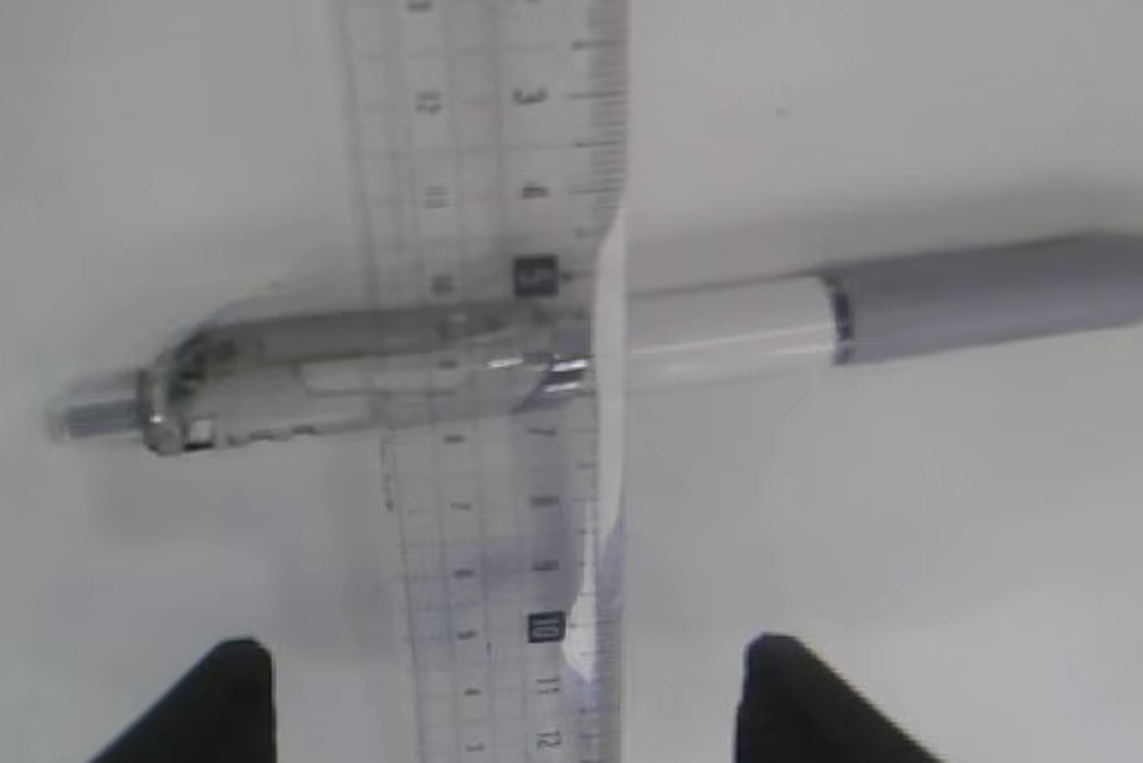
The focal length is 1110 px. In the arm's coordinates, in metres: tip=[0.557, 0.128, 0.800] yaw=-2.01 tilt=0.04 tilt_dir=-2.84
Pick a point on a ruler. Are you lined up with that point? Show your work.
Ruler: at (483, 26)
Spot straight below the gripper: (501, 587)
Gap right in the image ≈ -0.003 m
Gap up in the image ≈ 0.069 m
Image right, in the arm's axes = (cos(yaw), sin(yaw)) = (cos(-2.01), sin(-2.01)) = (-0.425, -0.905)
Image up, in the arm's axes = (-sin(yaw), cos(yaw)) = (0.905, -0.425)
Move = gap right × image right + gap up × image up = -0.003 × (-0.425, -0.905) + 0.069 × (0.905, -0.425) = (0.064, -0.027) m
New position = tip + move = (0.557, 0.128) + (0.064, -0.027) = (0.621, 0.101) m
Length of the move = √(0.064² + (-0.027)²) = 0.069 m
Lined up (within 0.02 m)? 0.069 ≥ 0.02, so no
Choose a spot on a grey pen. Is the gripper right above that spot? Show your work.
Grey pen: at (247, 381)
Spot straight below the gripper: (501, 587)
Gap right in the image ≈ -0.030 m
Gap up in the image ≈ 0.031 m
Image right, in the arm's axes = (cos(yaw), sin(yaw)) = (cos(-2.01), sin(-2.01)) = (-0.425, -0.905)
Image up, in the arm's axes = (-sin(yaw), cos(yaw)) = (0.905, -0.425)
Move = gap right × image right + gap up × image up = -0.030 × (-0.425, -0.905) + 0.031 × (0.905, -0.425) = (0.041, 0.014) m
New position = tip + move = (0.557, 0.128) + (0.041, 0.014) = (0.598, 0.142) m
Length of the move = √(0.041² + 0.014²) = 0.043 m
Lined up (within 0.02 m)? 0.043 ≥ 0.02, so no
